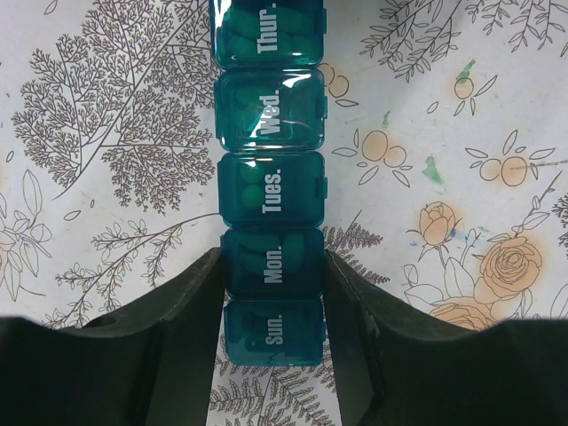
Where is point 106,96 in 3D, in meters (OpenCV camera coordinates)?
(-0.073, -0.051, 0.148)

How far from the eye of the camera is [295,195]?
0.424ft

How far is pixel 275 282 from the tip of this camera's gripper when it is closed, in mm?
16

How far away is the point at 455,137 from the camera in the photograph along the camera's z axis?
14.6 cm

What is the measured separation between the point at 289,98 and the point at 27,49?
11.6 cm

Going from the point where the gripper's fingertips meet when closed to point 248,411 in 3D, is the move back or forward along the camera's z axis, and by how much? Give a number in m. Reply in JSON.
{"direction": "forward", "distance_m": 0.021}

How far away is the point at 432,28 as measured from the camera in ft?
0.46

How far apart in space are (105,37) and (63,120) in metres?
0.04

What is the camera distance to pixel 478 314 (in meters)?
0.16

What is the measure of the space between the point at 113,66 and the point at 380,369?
0.497 feet

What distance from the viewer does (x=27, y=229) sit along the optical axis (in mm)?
159

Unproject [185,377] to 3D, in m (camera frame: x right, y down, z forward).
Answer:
(-0.022, 0.039, 0.083)

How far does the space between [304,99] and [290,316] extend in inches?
3.22

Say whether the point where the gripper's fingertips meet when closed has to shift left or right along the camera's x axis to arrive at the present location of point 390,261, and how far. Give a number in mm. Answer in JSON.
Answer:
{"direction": "right", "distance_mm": 52}

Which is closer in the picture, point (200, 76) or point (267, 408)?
point (200, 76)

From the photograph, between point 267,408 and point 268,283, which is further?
point 267,408

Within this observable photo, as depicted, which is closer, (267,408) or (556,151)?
(556,151)

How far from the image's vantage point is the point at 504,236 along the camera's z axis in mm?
152

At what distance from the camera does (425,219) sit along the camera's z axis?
15.2cm

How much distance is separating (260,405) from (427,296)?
0.314 ft

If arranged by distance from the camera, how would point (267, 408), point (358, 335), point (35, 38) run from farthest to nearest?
point (267, 408)
point (35, 38)
point (358, 335)

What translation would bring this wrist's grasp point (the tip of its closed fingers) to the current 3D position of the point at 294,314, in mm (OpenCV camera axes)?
(8, 21, -13)

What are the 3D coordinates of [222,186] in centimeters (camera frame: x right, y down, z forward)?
(-2.1, -1.1, 13.1)

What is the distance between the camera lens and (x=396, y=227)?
6.03 inches

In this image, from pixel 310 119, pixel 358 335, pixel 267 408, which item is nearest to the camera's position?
pixel 358 335

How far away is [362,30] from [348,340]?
4.71 inches

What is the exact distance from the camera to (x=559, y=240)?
0.15 meters
